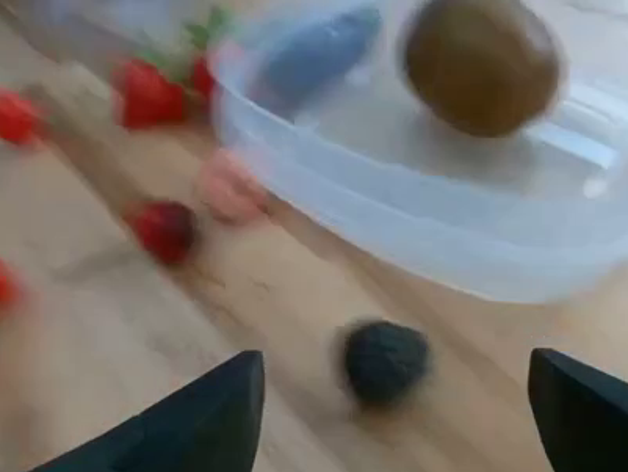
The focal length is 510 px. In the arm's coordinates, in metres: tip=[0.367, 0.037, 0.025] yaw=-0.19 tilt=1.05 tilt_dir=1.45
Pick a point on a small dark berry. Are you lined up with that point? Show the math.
Small dark berry: at (386, 361)
Spot straight below the gripper: (412, 443)
Error right in the picture ≈ -0.005 m
Error up in the picture ≈ 0.016 m
Picture right, in the arm's axes = (cos(yaw), sin(yaw)) = (cos(-0.19), sin(-0.19)) = (0.982, -0.189)
Picture up, in the arm's axes = (-sin(yaw), cos(yaw)) = (0.189, 0.982)
Move = error right × picture right + error up × picture up = -0.005 × (0.982, -0.189) + 0.016 × (0.189, 0.982) = (-0.002, 0.017) m
Goal = tip + move = (0.367, 0.037) + (-0.002, 0.017) = (0.365, 0.054) m
Distance to move = √((-0.002)² + 0.017²) = 0.017 m
Lined up (within 0.02 m)? 0.017 < 0.02, so yes
